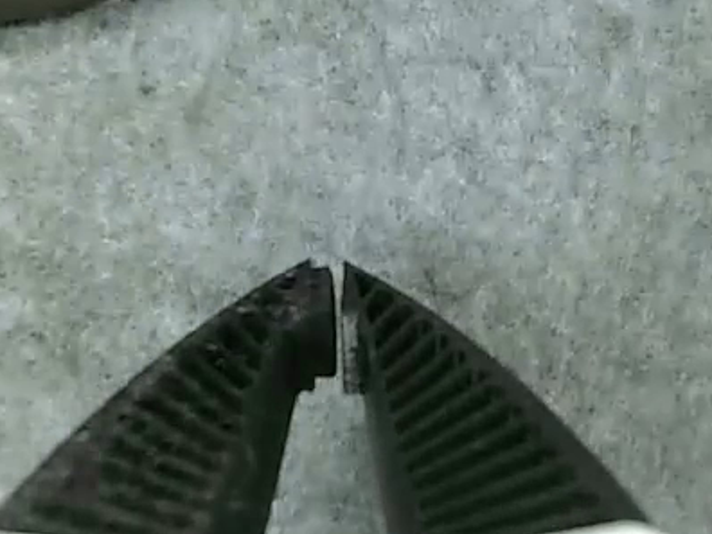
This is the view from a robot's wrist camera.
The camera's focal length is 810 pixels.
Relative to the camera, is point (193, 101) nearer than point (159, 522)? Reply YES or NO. NO
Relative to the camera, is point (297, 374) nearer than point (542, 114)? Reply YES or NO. YES
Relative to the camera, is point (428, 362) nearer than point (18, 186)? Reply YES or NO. YES
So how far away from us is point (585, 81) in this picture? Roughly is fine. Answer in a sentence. The distance between the camera and point (585, 81) comes out to 17 cm.
